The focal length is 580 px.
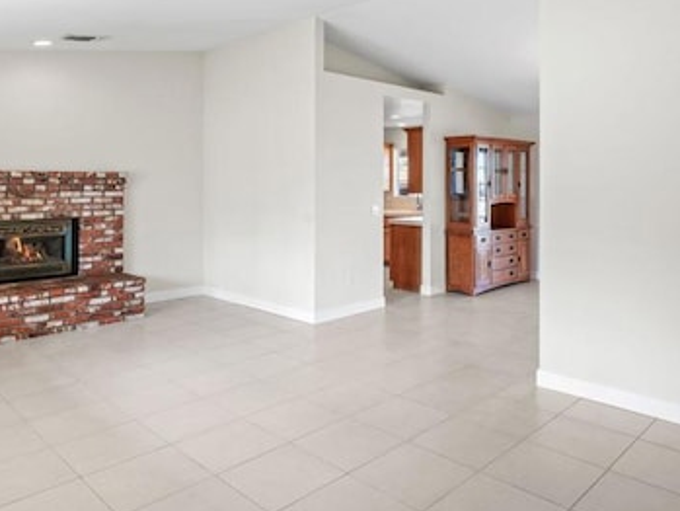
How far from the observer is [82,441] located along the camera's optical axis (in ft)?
10.4

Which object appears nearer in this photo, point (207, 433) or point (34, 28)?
point (207, 433)

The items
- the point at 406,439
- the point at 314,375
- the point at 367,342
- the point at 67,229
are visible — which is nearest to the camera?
the point at 406,439

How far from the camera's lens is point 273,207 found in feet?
19.3

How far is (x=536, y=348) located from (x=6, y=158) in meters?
5.07

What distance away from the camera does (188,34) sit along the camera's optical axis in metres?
5.45

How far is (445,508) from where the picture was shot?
2428 mm

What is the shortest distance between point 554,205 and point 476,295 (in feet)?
10.9

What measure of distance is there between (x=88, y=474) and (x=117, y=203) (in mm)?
3898

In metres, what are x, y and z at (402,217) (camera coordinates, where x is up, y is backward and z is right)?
(0.50, -7.42, 0.82)

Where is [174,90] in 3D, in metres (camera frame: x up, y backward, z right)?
(1.87, -6.55, -1.86)

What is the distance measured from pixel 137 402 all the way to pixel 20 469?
841mm

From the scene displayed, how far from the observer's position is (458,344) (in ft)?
15.8

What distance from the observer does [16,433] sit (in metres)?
3.28

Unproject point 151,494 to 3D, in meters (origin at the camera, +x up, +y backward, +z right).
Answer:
(-1.02, -2.62, -0.80)

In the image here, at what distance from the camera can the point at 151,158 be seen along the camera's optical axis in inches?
254

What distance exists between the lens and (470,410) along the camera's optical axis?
3428 mm

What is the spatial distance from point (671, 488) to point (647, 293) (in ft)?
3.63

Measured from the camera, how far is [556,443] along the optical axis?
298cm

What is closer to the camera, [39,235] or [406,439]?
[406,439]

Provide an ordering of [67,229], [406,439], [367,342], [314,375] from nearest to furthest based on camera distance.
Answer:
[406,439], [314,375], [367,342], [67,229]

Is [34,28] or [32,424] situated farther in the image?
[34,28]

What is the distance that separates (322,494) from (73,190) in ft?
14.9
